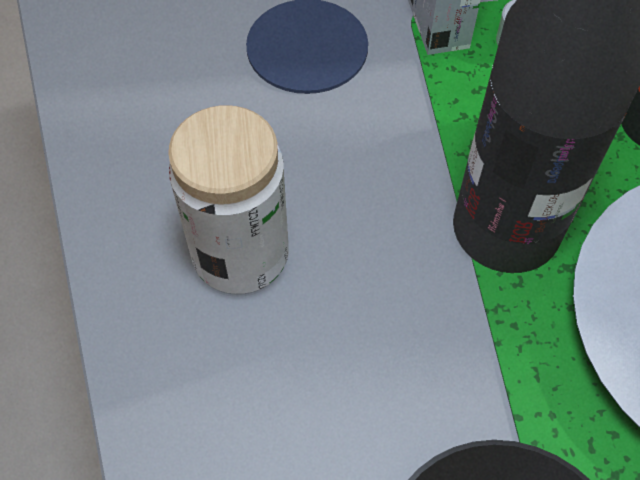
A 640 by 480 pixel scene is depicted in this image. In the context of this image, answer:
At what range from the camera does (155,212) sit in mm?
595

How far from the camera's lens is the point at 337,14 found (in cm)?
68.6

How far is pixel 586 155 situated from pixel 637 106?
0.177 meters

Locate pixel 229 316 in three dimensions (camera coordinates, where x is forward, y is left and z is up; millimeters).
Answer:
(554, 60, -51)

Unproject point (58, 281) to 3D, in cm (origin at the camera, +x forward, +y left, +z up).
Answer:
(142.1, 44.3, -7.0)

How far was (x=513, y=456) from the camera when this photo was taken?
1.590 feet

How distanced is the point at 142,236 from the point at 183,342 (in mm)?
87

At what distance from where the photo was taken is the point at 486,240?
1.786ft

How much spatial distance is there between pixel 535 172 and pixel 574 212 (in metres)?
0.070

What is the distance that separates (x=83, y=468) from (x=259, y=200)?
3.042 feet

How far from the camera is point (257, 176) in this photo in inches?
18.09

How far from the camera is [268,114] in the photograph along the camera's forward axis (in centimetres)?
63.9

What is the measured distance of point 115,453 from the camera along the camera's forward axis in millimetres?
508

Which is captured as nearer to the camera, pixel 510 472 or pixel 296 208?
pixel 510 472

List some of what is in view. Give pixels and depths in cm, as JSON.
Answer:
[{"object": "jar", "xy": [230, 197], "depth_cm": 46.0}]

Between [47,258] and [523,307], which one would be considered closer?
[523,307]

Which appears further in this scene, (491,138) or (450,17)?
(450,17)

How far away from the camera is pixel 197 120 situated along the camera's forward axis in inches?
18.84
